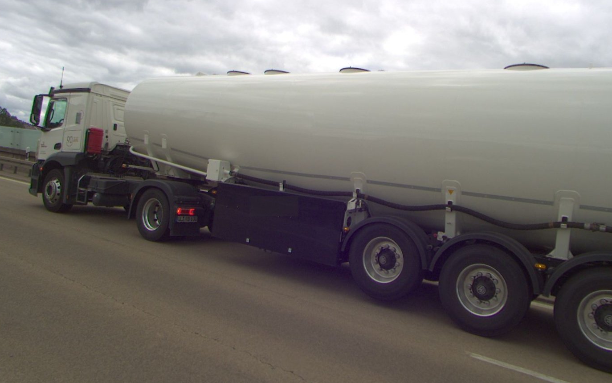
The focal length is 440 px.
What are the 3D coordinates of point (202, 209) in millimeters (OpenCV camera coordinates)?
(-1842, 314, 7993)

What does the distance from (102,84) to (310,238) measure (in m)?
6.50

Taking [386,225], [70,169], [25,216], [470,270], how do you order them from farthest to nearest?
[70,169], [25,216], [386,225], [470,270]

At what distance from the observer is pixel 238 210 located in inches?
287

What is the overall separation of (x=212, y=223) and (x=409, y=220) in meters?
3.80

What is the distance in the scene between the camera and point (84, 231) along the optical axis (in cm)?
880

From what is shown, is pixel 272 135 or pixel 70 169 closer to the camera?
pixel 272 135

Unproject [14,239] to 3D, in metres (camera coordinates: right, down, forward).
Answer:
(-4.63, 0.73, 7.31)

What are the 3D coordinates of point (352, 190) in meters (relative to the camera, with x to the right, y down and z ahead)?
(0.69, -0.02, 6.46)

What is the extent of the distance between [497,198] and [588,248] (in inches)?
47.3

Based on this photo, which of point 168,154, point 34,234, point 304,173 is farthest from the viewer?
point 168,154

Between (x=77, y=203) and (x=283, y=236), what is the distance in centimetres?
577

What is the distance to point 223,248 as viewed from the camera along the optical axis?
8.82 m

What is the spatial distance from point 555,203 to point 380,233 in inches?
90.8

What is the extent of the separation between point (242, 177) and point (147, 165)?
3.99m

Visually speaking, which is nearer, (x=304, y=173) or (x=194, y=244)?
(x=304, y=173)

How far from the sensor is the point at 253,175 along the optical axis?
24.0ft

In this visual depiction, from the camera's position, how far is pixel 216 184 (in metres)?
9.57

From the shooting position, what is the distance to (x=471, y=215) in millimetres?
5599

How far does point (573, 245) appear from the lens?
17.0ft

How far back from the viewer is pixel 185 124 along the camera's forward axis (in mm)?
8518

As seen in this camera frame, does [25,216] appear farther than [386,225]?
Yes

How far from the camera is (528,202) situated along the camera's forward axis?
507cm
